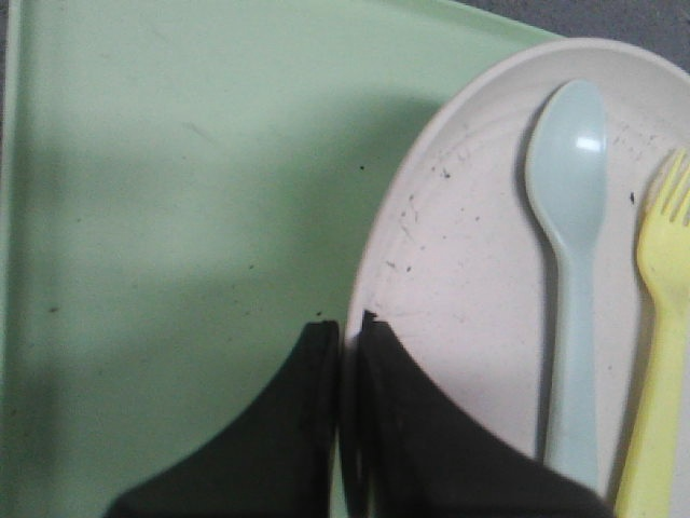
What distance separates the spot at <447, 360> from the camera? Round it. Somewhere near 15 cm.
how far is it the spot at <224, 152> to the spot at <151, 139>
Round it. About 3 cm.
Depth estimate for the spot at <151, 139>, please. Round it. I'd estimate 19 cm.
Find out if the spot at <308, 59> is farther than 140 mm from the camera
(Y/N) Y.
